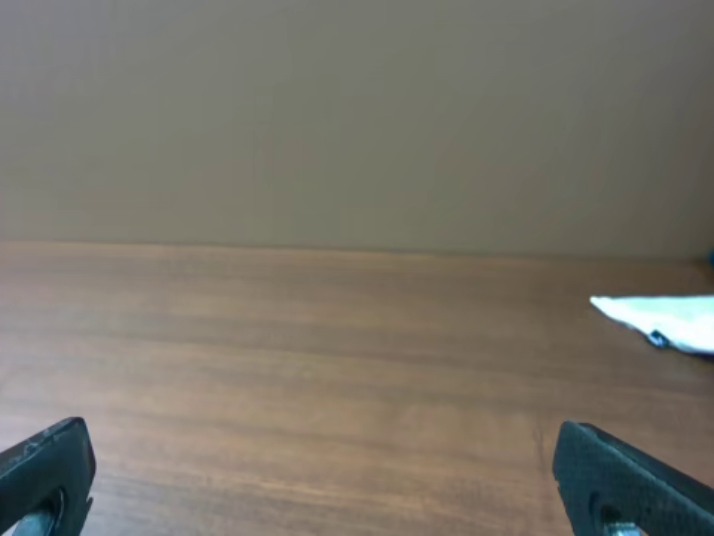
> Where along the depth axis is the surface at 646,393, counting from the camera? (Unit: cm)
38.2 cm
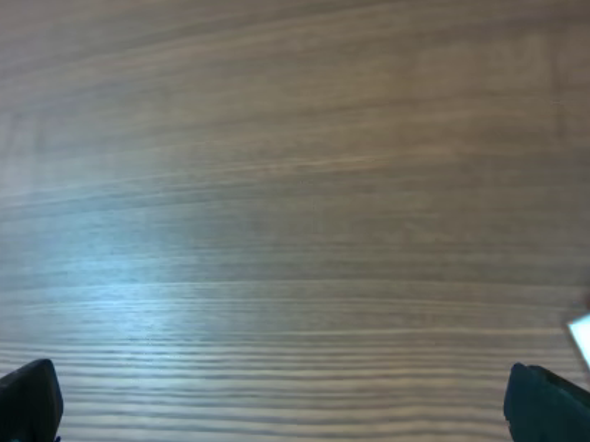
> Where along the depth axis is the surface at 369,230, counting from the camera? (Unit: cm)
33.1 cm
